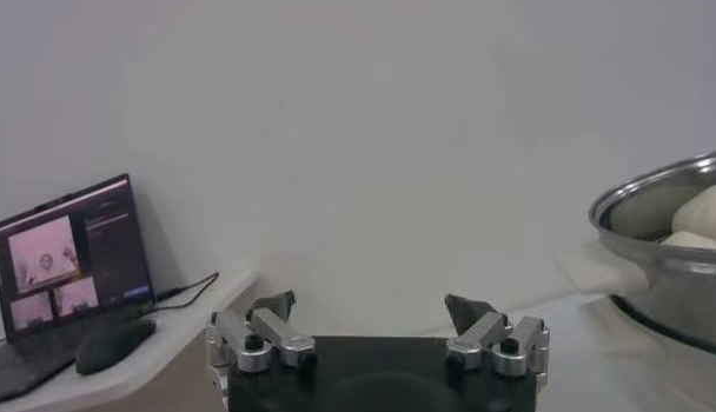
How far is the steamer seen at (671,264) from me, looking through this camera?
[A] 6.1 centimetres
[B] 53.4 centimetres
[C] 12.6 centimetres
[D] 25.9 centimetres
D
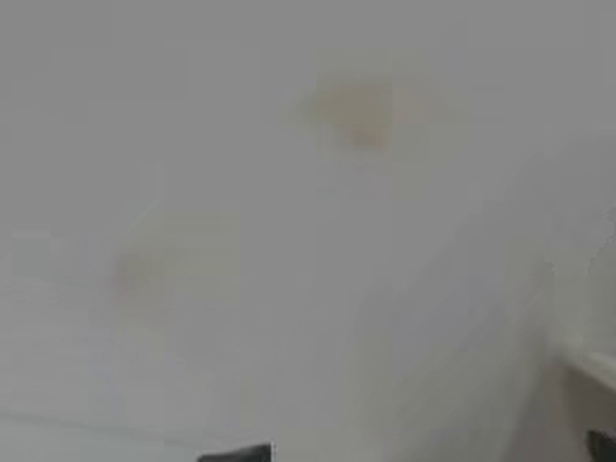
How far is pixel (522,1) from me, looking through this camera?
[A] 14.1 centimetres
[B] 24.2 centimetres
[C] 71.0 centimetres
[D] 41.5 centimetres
C
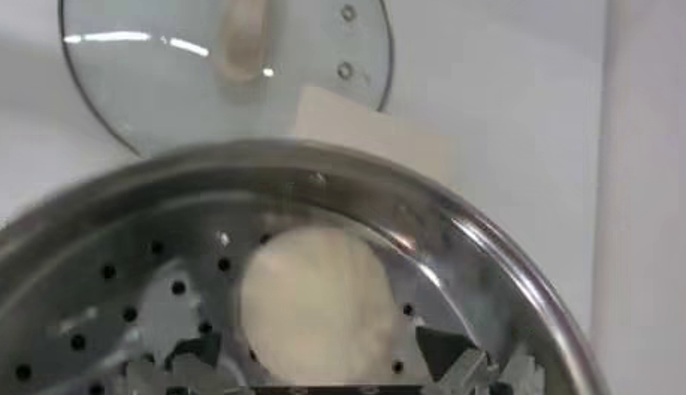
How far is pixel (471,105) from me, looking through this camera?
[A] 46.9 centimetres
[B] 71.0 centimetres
A
